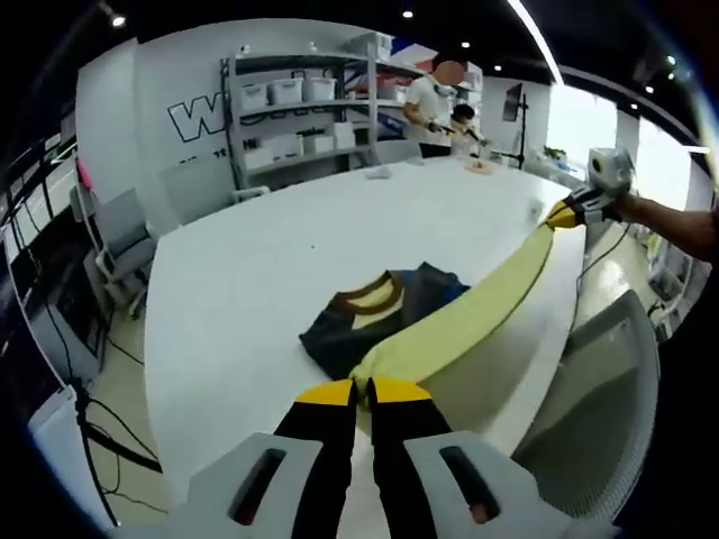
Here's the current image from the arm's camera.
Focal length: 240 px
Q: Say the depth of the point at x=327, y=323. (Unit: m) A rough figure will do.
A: Around 0.37 meters.
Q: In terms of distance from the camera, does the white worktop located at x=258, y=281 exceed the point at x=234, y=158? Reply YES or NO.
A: NO.
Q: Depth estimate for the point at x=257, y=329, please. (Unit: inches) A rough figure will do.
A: Around 15 inches.
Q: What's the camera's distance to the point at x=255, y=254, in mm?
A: Around 584 millimeters.
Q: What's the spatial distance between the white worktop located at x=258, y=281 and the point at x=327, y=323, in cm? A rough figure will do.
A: Around 22 centimeters.
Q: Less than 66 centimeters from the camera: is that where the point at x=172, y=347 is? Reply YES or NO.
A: YES.
